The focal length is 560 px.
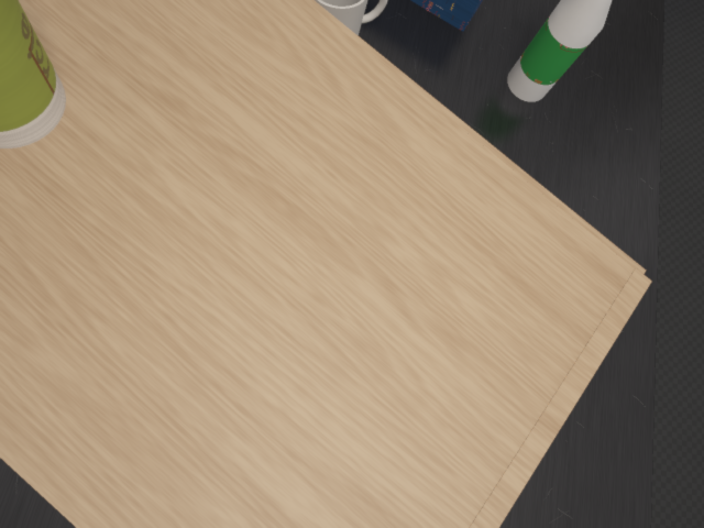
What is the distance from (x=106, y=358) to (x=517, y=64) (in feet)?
2.27

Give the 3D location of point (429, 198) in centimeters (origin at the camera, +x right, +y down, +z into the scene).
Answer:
(4.1, -3.5, 29.7)

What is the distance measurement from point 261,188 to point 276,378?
95 mm

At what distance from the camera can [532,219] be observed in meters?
0.30

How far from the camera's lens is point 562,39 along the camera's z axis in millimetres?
673

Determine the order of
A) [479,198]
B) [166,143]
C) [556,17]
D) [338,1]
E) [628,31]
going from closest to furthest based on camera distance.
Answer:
[166,143], [479,198], [556,17], [338,1], [628,31]

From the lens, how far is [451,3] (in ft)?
2.54

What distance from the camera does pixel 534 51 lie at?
2.360 ft

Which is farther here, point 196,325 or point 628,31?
point 628,31

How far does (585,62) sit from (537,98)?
0.391 feet

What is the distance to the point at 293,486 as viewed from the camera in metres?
0.24

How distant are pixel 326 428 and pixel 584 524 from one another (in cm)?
51.3

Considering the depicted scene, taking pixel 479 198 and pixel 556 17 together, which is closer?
pixel 479 198

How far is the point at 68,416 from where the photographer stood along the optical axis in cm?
23.6

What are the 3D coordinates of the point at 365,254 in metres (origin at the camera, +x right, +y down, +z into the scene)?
(0.007, -0.005, 0.281)

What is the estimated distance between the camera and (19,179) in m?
0.26

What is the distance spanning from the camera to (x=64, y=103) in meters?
0.28

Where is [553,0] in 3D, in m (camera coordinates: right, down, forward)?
(0.309, -0.403, 0.853)

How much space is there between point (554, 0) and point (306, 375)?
2.687ft

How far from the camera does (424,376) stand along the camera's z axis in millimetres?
268

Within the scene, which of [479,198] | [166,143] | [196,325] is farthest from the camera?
[479,198]

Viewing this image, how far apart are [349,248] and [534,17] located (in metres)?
0.72
